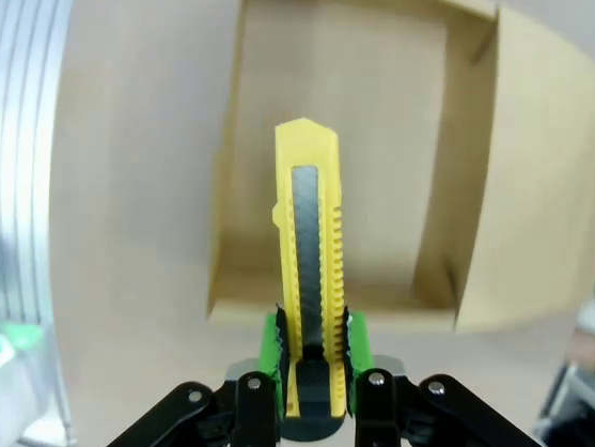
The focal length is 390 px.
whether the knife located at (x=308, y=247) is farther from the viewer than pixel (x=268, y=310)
nope

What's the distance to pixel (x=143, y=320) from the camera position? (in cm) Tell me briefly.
The depth of pixel (x=143, y=320) is 33.8 centimeters.

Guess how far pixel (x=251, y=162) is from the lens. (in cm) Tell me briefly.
The estimated depth of pixel (x=251, y=162) from the camera is 32.1 centimeters.

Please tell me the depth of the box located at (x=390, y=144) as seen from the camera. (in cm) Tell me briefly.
The range from the camera to the box located at (x=390, y=144) is 33.0 centimeters.

